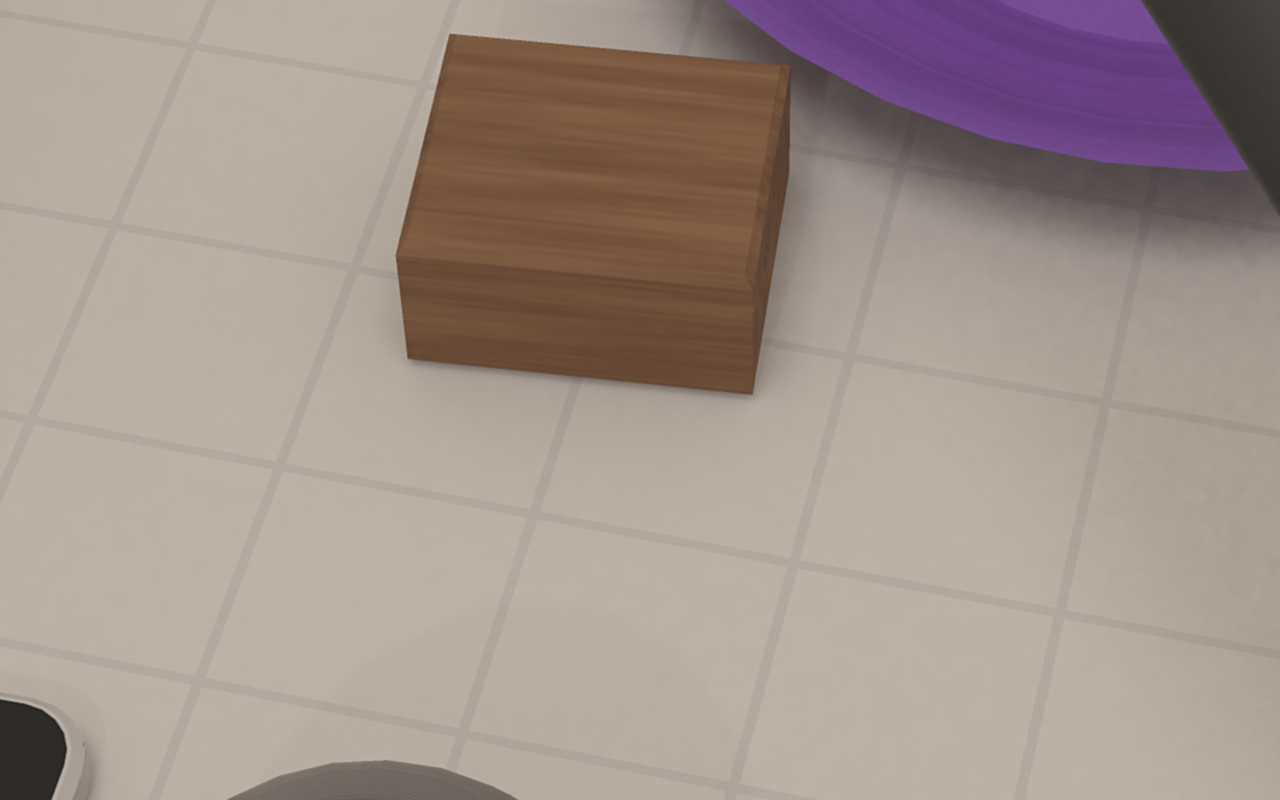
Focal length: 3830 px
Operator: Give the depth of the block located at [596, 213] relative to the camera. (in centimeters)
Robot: 51.6
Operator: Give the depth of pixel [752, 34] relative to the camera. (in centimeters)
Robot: 57.0
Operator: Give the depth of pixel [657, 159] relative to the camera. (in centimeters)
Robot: 52.2
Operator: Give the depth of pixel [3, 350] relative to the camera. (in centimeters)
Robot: 53.7
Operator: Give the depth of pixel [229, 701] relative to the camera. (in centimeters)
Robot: 50.0
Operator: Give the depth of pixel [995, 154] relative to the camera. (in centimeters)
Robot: 55.5
